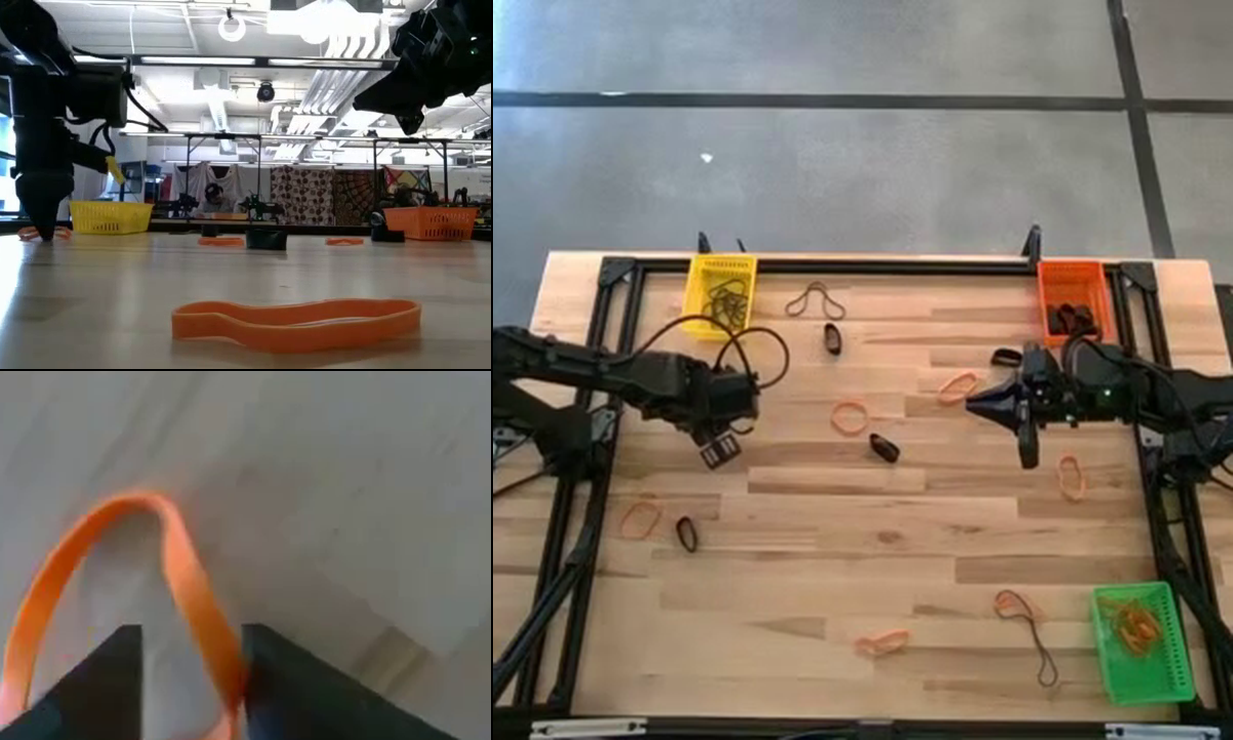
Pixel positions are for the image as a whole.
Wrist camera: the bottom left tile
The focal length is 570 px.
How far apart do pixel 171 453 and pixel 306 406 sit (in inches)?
0.98

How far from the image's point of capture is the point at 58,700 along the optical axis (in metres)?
0.069

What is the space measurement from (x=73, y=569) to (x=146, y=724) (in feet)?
0.116

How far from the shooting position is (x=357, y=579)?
0.106 metres

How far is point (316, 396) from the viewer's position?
100 mm

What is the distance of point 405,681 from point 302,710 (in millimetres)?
39

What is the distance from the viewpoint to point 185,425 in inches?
4.02

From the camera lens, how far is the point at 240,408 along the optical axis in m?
0.101

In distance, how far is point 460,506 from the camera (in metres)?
0.102

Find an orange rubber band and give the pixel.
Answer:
[110, 587]

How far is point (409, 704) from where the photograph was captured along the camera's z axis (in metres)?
0.110

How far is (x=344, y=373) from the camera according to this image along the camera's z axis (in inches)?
3.89

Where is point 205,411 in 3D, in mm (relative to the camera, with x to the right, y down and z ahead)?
(-7, -26, 102)

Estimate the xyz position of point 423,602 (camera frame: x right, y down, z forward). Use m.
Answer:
(0.031, 0.008, 0.106)

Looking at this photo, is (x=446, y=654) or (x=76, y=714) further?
(x=446, y=654)

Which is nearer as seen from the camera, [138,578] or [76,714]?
[76,714]
